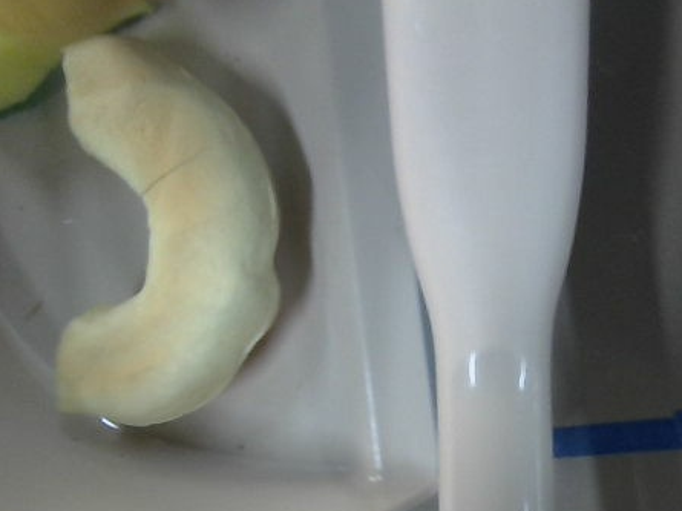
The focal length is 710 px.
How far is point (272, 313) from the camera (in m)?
0.208
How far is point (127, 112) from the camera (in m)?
0.193
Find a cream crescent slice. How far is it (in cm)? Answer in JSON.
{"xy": [141, 361], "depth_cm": 20.6}
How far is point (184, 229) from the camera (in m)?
0.194
